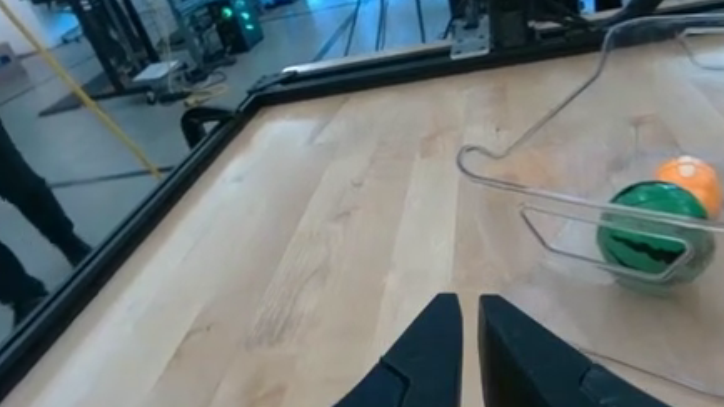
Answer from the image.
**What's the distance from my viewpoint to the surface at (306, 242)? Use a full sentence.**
The surface at (306, 242) sits 45.6 cm from the camera.

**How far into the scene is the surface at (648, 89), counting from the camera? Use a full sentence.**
The distance from the camera to the surface at (648, 89) is 53.6 cm.

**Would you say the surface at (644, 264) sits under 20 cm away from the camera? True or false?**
false

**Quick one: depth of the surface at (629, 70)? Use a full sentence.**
The picture puts the surface at (629, 70) at a depth of 58.4 cm.

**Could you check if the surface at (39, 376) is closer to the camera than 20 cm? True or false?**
false

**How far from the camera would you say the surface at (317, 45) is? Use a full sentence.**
Measured from the camera, the surface at (317, 45) is 373.8 cm away.

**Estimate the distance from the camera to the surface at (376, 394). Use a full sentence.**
From the viewpoint of this photo, the surface at (376, 394) is 6.5 cm away.

